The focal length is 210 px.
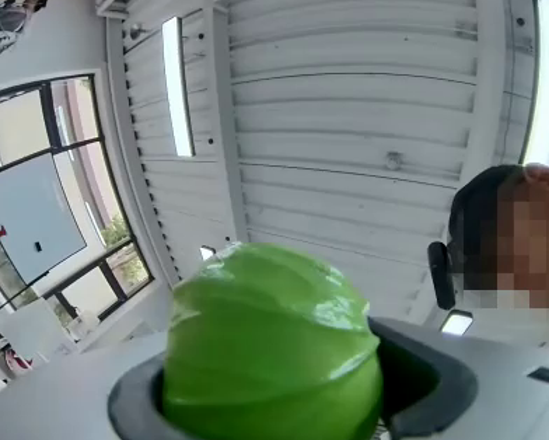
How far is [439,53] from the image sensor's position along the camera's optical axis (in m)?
0.882

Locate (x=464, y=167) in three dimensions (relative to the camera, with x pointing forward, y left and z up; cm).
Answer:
(107.6, -124.3, 35.2)

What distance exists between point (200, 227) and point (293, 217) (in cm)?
135.8

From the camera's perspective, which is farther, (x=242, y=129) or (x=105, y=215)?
(x=105, y=215)

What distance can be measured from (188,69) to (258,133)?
101.6 centimetres

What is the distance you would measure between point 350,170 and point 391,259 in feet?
2.802

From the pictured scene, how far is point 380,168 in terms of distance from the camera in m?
1.391

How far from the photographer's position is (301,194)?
1.788 meters

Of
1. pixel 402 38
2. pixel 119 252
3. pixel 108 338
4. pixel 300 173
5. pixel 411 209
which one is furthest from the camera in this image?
pixel 119 252

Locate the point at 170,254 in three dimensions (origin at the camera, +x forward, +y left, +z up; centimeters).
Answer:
(349.7, 181.9, -59.4)

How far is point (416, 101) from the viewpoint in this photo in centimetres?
108.4

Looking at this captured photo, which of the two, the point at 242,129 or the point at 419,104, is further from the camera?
the point at 242,129

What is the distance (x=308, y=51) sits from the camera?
124.2cm

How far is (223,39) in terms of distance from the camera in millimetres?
1383

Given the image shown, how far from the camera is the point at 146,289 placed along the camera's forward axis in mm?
3415

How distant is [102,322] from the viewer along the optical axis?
105.22 inches

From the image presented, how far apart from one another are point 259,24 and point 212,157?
4.174ft
